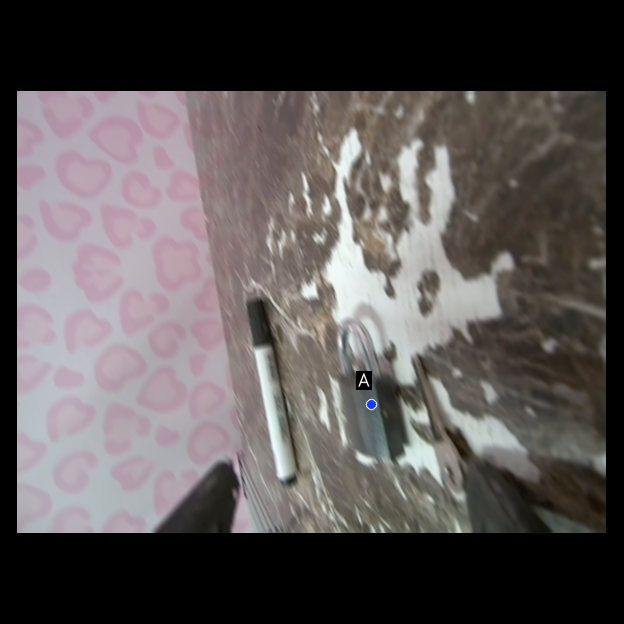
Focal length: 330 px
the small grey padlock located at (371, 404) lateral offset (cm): right by 1
